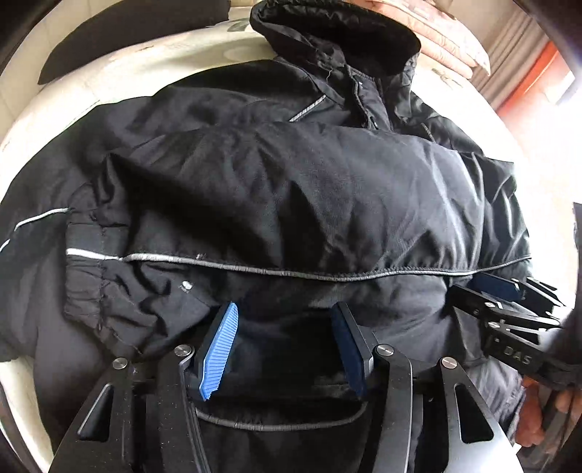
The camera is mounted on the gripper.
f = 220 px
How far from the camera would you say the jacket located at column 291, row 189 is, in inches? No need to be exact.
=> About 4 inches
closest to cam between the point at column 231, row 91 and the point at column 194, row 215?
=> The point at column 194, row 215
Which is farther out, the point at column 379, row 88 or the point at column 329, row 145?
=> The point at column 379, row 88
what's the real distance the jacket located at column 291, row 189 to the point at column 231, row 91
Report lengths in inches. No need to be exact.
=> About 5 inches
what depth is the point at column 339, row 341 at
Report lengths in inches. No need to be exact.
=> About 4 inches
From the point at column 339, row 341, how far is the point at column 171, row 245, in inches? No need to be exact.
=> About 4 inches
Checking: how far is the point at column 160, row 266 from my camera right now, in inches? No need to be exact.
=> About 4 inches
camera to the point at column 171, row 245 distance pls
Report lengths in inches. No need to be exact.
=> About 4 inches
